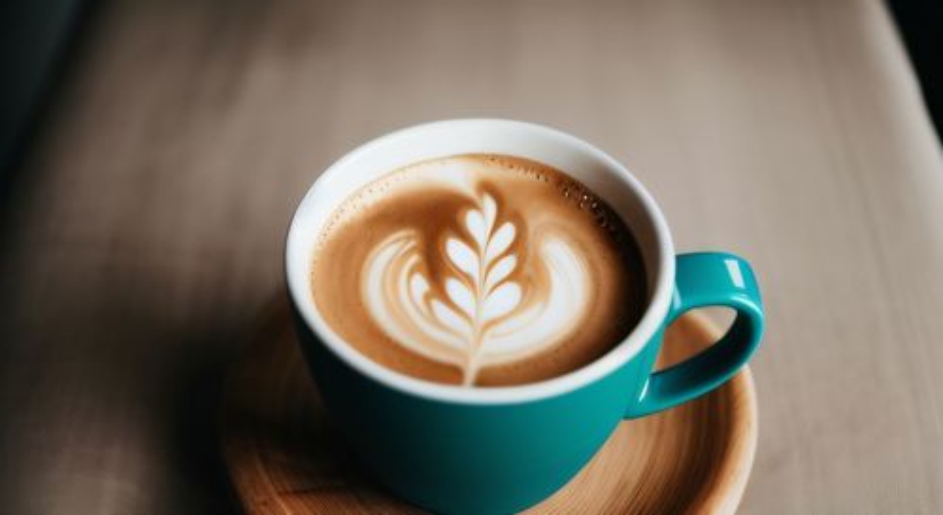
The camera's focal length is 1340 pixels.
- closest between the coffee drink and the white cup rim: The white cup rim
- range to the teal ceramic cup: 0.305 metres
- distance from camera to the wooden saucer: 0.353 metres
- nearer of the point at (378, 387) and the point at (34, 270): The point at (378, 387)
- deeper of the point at (132, 297) and the point at (436, 183): The point at (132, 297)
- direct distance the teal ceramic cup at (513, 417)–the white cup rim at (455, 391): 0.016 metres
- true distance the point at (436, 183) to the wooden saucer at (613, 480): 0.094 metres
